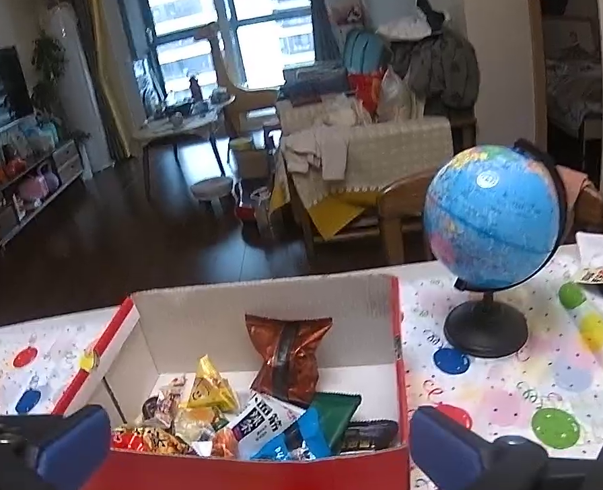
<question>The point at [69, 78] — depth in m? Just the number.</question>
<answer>4.29</answer>
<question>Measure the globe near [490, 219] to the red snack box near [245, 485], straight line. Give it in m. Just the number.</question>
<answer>0.30</answer>
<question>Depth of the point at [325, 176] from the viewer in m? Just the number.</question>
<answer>2.05</answer>
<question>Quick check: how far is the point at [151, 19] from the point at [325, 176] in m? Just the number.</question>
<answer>3.68</answer>
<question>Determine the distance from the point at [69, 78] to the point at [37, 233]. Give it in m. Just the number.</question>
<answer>1.75</answer>
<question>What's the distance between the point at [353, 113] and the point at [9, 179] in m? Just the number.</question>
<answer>2.61</answer>
